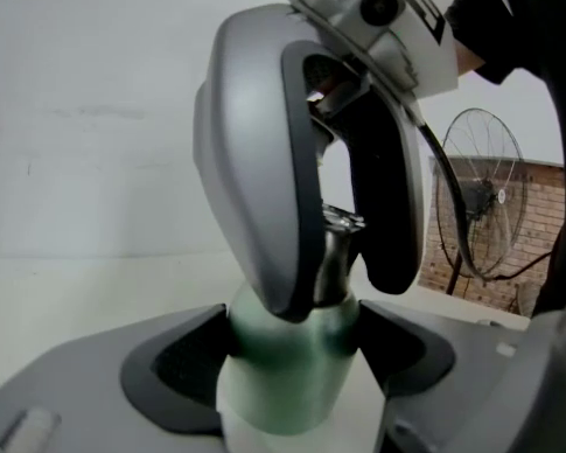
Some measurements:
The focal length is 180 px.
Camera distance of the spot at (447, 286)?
971 millimeters
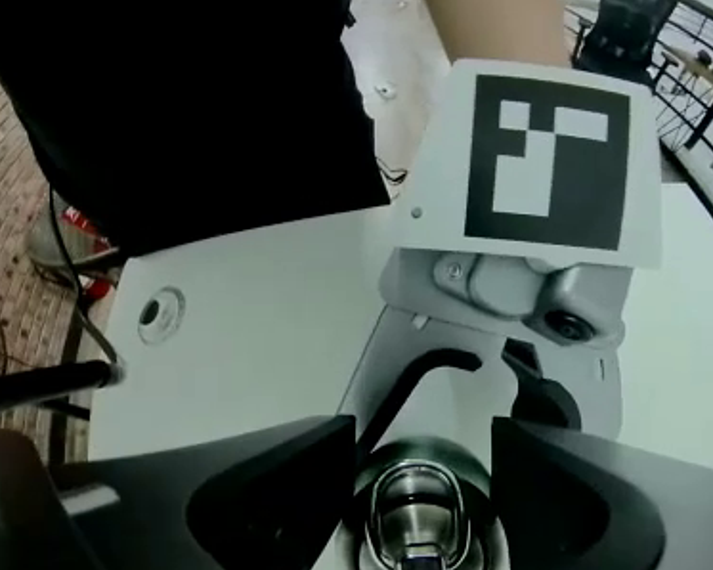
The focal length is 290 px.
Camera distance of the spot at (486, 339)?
112 millimeters
